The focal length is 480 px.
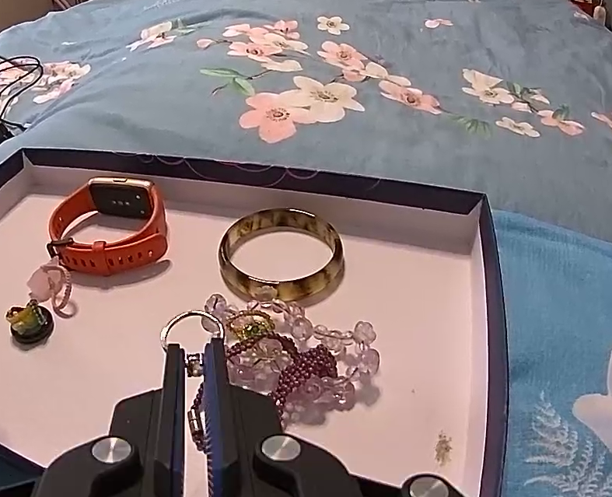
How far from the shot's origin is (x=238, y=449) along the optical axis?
0.270ft

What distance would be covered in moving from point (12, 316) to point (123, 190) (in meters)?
0.097

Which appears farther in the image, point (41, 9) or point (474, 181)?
point (41, 9)

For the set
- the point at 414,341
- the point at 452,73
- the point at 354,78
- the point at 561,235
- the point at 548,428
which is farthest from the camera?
the point at 452,73

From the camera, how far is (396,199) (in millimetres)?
247

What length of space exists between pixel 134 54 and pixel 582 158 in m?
0.647

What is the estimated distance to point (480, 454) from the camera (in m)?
0.151

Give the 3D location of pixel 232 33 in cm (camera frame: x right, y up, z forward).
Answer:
(-10.0, 32.8, 67.1)

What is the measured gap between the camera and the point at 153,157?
26.7 centimetres

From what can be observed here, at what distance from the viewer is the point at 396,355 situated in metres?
0.197

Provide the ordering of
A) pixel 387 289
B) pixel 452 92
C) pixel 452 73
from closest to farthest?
pixel 387 289 → pixel 452 92 → pixel 452 73

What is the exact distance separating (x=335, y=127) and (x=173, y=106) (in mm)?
179

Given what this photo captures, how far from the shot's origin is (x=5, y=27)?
205.1 centimetres

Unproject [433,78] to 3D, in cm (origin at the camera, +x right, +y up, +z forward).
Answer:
(20.6, 25.3, 68.7)

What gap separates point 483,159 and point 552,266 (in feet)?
0.814

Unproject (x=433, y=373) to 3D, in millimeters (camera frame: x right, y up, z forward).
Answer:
(55, -51, 190)

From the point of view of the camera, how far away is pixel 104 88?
0.538 m

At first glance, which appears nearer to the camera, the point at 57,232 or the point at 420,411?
the point at 420,411

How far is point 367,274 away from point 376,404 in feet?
0.236

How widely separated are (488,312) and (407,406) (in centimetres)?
5.2

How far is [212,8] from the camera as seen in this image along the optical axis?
81.5 centimetres

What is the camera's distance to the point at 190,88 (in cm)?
51.5

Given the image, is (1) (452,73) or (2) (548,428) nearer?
(2) (548,428)
